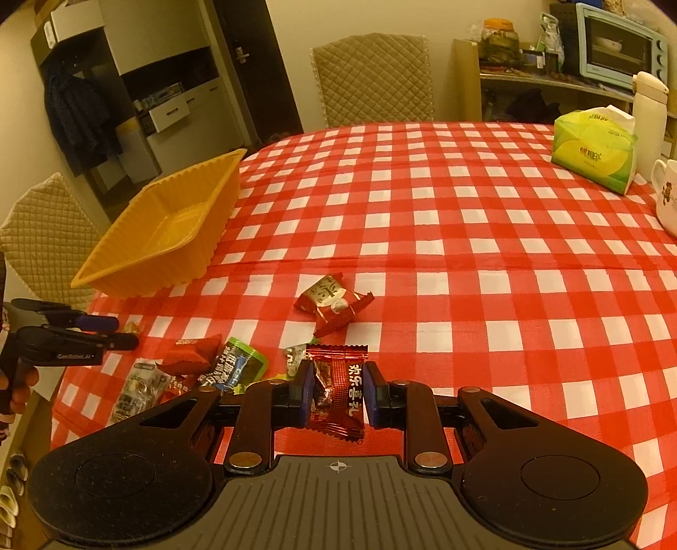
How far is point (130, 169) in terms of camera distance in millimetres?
1924

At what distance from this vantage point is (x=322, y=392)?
129mm

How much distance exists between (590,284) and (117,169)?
8.967 feet

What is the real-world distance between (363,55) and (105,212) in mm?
2080

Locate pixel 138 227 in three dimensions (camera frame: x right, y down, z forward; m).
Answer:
(-0.331, -0.109, 0.445)

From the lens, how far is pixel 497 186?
36.1 centimetres

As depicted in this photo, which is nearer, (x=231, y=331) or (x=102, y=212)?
(x=231, y=331)

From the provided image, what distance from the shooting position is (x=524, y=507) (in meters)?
0.04

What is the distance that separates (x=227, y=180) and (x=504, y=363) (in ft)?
1.23

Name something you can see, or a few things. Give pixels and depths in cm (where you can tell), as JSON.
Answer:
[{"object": "table", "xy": [437, 303], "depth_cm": 25.6}, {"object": "tray", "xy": [169, 236], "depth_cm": 45.5}, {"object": "mug", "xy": [668, 193]}, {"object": "dark red candy packet", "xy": [339, 393], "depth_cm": 12.9}, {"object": "white bottle", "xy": [647, 123]}, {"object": "green tissue pack", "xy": [593, 151], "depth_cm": 30.3}]

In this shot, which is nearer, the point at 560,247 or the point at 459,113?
the point at 560,247

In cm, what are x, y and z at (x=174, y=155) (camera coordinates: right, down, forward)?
(-127.1, -107.3, 207.4)

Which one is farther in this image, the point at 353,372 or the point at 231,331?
the point at 231,331

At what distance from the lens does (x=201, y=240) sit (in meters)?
0.32

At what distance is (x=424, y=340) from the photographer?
0.23m

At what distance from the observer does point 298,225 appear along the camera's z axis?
15.00 inches

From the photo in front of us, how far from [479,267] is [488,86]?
1227 mm

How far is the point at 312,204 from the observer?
412 mm
